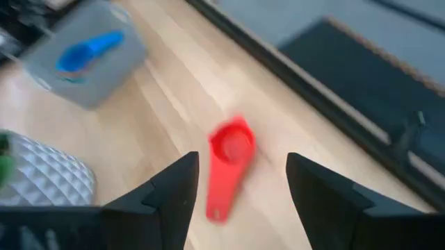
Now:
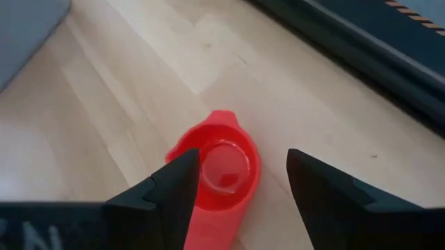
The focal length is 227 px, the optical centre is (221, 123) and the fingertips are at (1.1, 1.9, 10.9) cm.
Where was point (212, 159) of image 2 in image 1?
[230, 141]
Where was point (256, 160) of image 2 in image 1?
[254, 143]
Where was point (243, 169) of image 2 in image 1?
[246, 147]
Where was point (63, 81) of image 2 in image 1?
[142, 96]
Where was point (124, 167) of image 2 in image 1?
[178, 144]
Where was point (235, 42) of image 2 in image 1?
[247, 81]
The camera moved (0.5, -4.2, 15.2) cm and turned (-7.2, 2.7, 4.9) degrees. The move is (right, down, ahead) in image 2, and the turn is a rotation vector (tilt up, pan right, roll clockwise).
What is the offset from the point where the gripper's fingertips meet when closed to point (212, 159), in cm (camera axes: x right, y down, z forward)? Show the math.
In image 1: (230, 141)
Lens distortion: small
Without the rotation = (230, 141) rotated by (7.2, -2.7, -4.9) degrees = (220, 112)
Shift in y = 112 − 159 = -47 px
Pixels from centre = 112 − 123 = -11 px
Depth = (focal length × move down − pixels from centre × move ahead) ÷ shift = (227 × (-4.2) − (-11) × 15.2) ÷ (-47) = (-953.4 − (-167.2)) ÷ (-47) = -786.2 ÷ (-47) = 16.7 cm
Right of the camera = (x − centre x) × depth ÷ focal length = (212 − 221) × 16.7 ÷ 227 = -0.7 cm
Down from the camera = (y − centre y) × depth ÷ focal length = (159 − 123) × 16.7 ÷ 227 = 2.6 cm
Offset = (right, down, depth) − fingertips = (-0.7, 2.6, 16.7) − (1.1, 1.9, 10.9) = (-1.8, 0.7, 5.8) cm
If I closed now, would that point be between the fingertips? no
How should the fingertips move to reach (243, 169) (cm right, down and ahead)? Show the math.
In image 1: (246, 147)
Lens distortion: small
Without the rotation = (246, 147) rotated by (7.2, -2.7, -4.9) degrees = (236, 117)
Shift in y = 117 − 169 = -52 px
Pixels from centre = 117 − 123 = -6 px
Depth = (focal length × move down − pixels from centre × move ahead) ÷ shift = (227 × (-4.2) − (-6) × 15.2) ÷ (-52) = (-953.4 − (-91.2)) ÷ (-52) = -862.2 ÷ (-52) = 16.6 cm
Right of the camera = (x − centre x) × depth ÷ focal length = (243 − 221) × 16.6 ÷ 227 = 1.6 cm
Down from the camera = (y − centre y) × depth ÷ focal length = (169 − 123) × 16.6 ÷ 227 = 3.4 cm
Offset = (right, down, depth) − fingertips = (1.6, 3.4, 16.6) − (1.1, 1.9, 10.9) = (0.5, 1.5, 5.7) cm
If I closed now, would that point be between the fingertips? no
